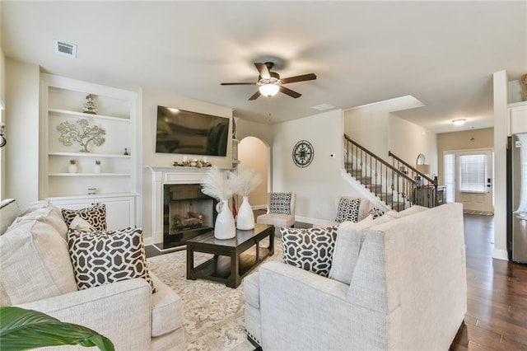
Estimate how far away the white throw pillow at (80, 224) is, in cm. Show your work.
Edges: (70, 223), (95, 229)
True size ≈ 20.7 cm
Size in the image = sqrt((95 - 70)^2 + (229 - 223)^2) = 26 px
Focal length ≈ 240 px
Distance from the camera = focal length * true size / size in the image = 240 * 20.7 / 26 = 191.1 cm
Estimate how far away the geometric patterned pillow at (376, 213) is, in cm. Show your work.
Edges: (369, 215), (382, 210)
True size ≈ 16.6 cm
Size in the image = sqrt((382 - 369)^2 + (215 - 210)^2) = 14 px
Distance from the camera = focal length * true size / size in the image = 240 * 16.6 / 14 = 284.6 cm
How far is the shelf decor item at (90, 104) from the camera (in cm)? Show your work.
Edges: (90, 93), (89, 113)
True size ≈ 33.3 cm
Size in the image = sqrt((90 - 89)^2 + (113 - 93)^2) = 20 px
Distance from the camera = focal length * true size / size in the image = 240 * 33.3 / 20 = 399.6 cm
